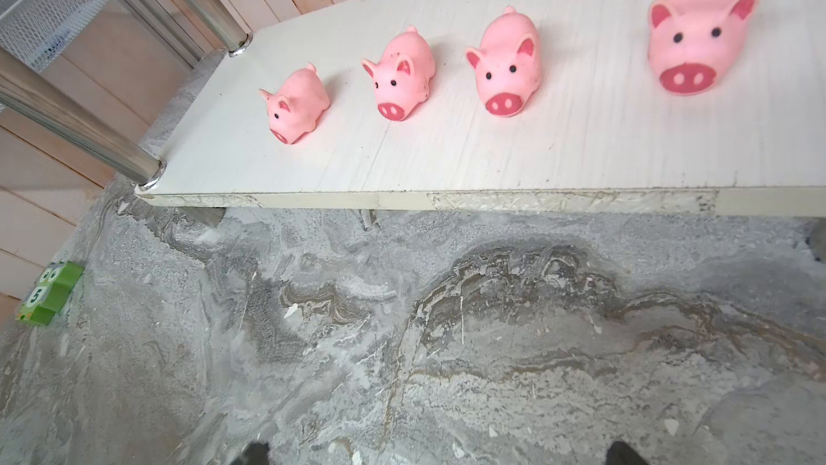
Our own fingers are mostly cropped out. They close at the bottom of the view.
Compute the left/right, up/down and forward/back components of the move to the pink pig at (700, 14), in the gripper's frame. Right: 9.4cm, then up: 9.8cm, then forward: 9.7cm.
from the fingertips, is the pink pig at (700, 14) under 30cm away Yes.
